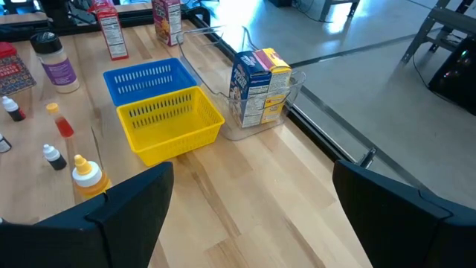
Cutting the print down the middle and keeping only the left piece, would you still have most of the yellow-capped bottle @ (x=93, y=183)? yes
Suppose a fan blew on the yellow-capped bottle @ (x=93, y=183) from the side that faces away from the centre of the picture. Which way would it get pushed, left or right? right
